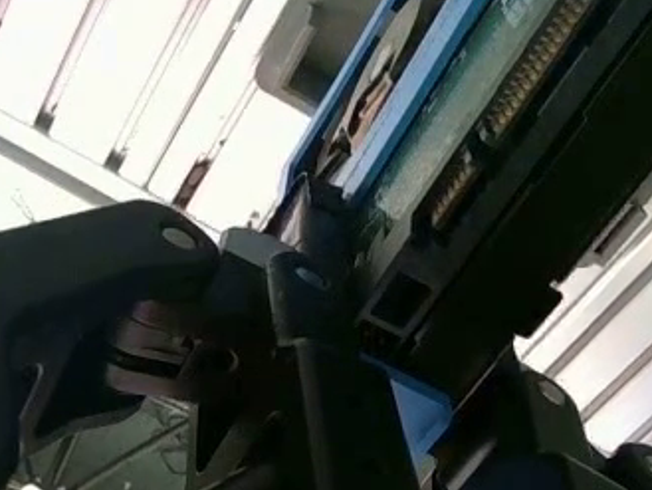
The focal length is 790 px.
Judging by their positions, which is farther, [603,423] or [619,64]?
[603,423]

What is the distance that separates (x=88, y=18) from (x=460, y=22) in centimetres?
29.9

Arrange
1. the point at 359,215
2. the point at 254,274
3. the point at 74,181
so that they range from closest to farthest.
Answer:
the point at 254,274, the point at 359,215, the point at 74,181

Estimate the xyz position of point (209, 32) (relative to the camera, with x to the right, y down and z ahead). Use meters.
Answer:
(-0.056, -0.102, 0.390)

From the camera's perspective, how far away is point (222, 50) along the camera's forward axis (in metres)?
0.394

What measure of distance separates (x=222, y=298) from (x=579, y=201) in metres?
0.051

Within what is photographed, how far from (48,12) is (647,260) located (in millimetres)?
338

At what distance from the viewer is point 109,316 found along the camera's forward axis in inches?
3.80

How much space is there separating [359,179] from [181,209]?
0.295 meters

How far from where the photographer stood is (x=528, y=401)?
11.8cm

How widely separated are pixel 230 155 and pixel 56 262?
329 millimetres

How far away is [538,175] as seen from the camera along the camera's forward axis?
10.6 centimetres

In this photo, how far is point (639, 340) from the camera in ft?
1.510

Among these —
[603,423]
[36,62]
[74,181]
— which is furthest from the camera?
[603,423]

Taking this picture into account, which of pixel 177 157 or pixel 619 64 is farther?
pixel 177 157

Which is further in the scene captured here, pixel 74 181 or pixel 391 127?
pixel 74 181

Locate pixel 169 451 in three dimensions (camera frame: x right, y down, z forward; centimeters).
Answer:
(-32.1, 42.3, 158.7)

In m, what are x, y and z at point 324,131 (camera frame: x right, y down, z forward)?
(0.000, -0.029, 0.211)

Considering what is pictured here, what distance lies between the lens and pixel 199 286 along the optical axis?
4.27 inches

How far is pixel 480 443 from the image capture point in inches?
4.83

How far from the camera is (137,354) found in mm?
106

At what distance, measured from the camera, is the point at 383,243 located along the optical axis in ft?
0.403

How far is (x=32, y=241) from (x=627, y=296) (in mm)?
410
